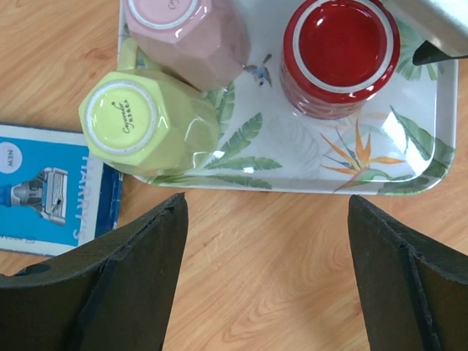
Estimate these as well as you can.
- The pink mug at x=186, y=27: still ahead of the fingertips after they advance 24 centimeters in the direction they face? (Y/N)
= N
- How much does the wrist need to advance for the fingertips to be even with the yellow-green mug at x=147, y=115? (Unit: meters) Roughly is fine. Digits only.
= 0.09
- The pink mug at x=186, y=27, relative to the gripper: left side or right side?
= left
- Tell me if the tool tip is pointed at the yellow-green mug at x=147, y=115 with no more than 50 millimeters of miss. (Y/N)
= N
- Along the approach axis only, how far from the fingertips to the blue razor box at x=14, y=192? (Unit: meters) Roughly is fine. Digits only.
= 0.10
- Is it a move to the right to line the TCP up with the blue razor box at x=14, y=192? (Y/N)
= N
